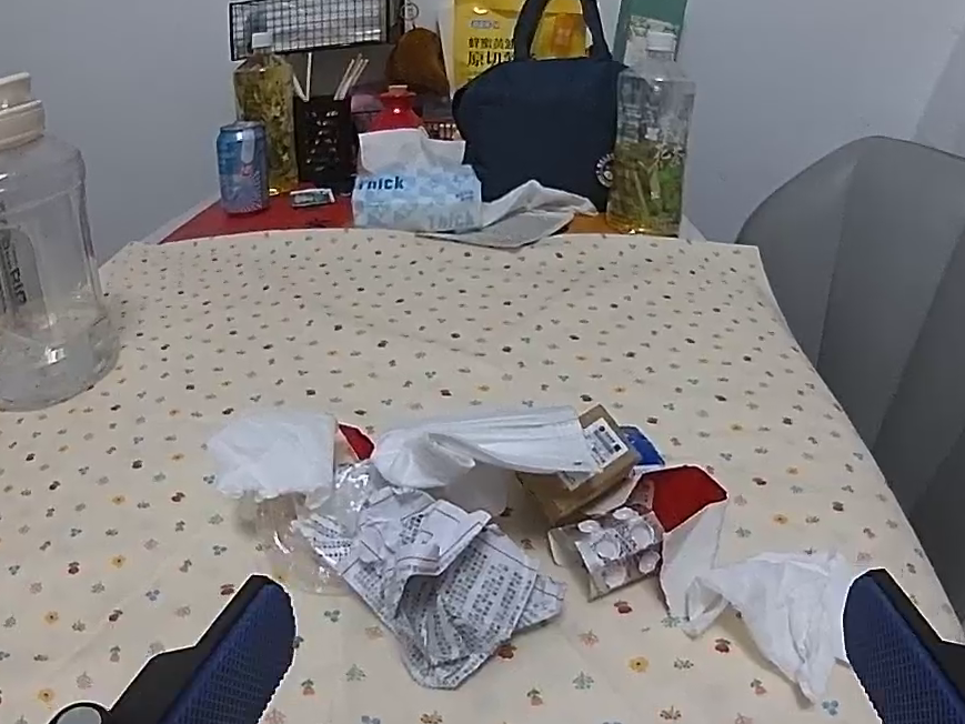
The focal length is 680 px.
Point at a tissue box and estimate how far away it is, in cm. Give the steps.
Pixel: (439, 200)
Edge pixels: (352, 203), (480, 198)
Size in pixels = √((480 − 352)² + (203 − 198)²) = 128 px
Actual size ≈ 13.5 cm
Distance = focal length × actual size ÷ size in pixels = 680 × 13.5 ÷ 128 = 71.7 cm
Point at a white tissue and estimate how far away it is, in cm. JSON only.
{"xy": [278, 451], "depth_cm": 29.9}
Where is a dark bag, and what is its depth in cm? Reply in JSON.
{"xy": [531, 114], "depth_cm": 76.5}
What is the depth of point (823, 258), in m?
0.767
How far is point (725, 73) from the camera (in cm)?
106.5
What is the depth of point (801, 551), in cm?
32.2
